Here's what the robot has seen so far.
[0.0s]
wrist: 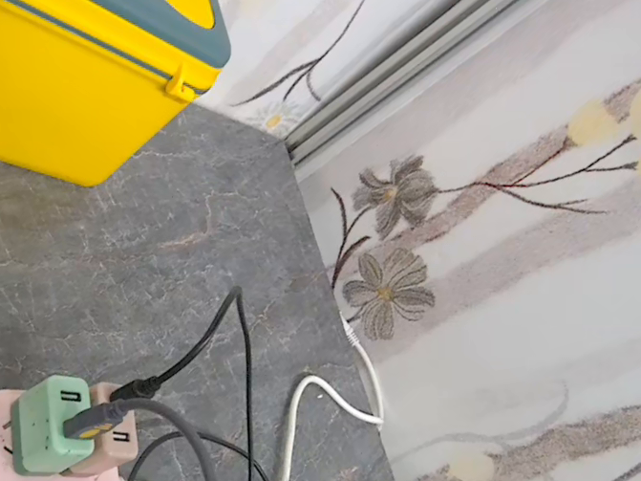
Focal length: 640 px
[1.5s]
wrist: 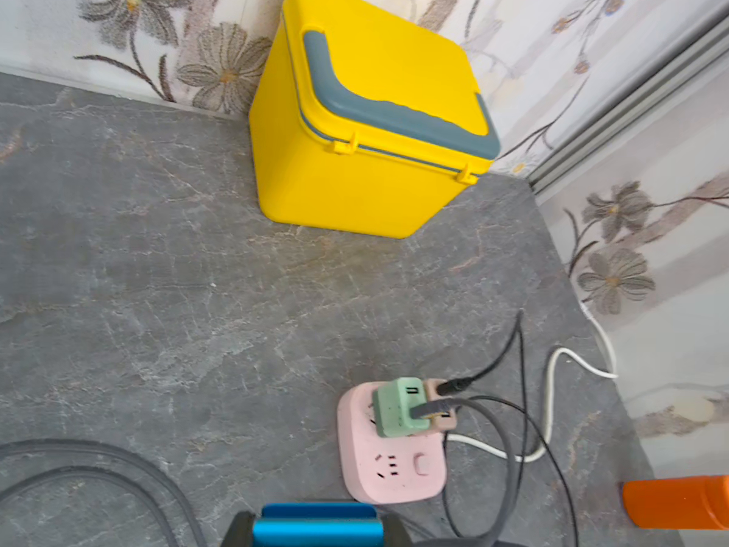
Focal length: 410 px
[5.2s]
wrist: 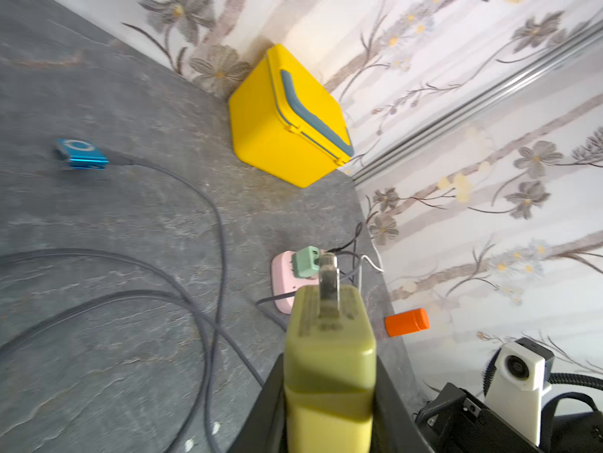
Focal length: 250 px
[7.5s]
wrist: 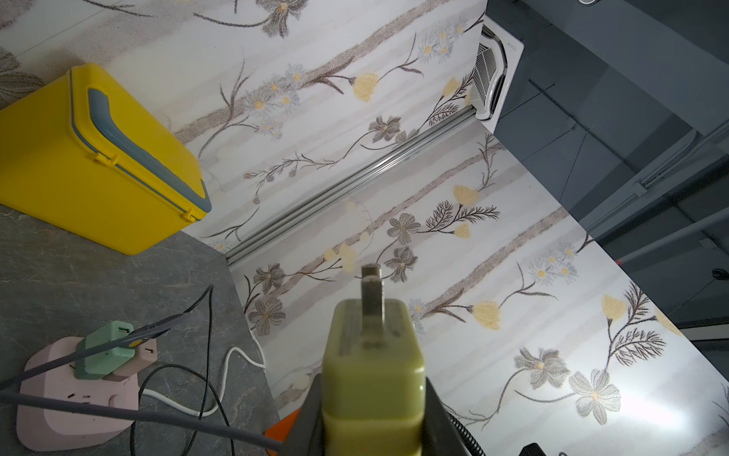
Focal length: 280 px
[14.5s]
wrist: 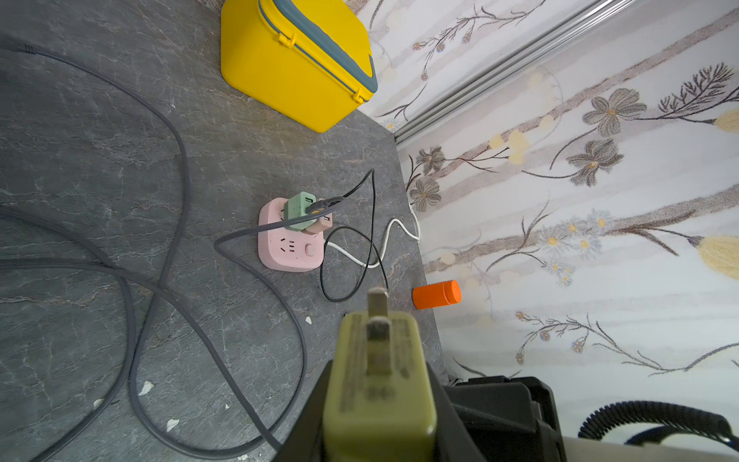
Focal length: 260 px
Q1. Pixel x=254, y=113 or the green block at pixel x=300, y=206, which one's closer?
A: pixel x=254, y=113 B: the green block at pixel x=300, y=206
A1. B

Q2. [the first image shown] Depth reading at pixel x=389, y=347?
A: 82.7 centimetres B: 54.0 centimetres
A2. A

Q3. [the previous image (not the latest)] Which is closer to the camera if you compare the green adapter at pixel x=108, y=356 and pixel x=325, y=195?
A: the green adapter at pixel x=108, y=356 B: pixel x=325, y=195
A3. A

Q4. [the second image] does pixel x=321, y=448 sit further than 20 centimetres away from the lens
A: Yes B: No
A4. A

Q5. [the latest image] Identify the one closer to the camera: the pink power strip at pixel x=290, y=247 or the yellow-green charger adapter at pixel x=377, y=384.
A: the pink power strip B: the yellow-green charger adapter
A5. B

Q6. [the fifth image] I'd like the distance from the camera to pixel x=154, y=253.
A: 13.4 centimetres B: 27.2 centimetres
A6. B

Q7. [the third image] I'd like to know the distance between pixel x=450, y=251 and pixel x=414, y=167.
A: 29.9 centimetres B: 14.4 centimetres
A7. A

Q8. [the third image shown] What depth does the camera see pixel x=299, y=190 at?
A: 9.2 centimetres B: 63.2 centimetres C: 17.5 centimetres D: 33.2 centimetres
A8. B

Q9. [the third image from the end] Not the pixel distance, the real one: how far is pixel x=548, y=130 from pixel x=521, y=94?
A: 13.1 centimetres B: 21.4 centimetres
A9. A

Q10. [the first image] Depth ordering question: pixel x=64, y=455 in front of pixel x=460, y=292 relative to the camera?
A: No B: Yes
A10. B

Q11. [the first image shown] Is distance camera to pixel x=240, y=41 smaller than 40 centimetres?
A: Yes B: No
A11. B

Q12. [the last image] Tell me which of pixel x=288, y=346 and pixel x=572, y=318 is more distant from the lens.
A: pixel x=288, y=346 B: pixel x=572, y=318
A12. B

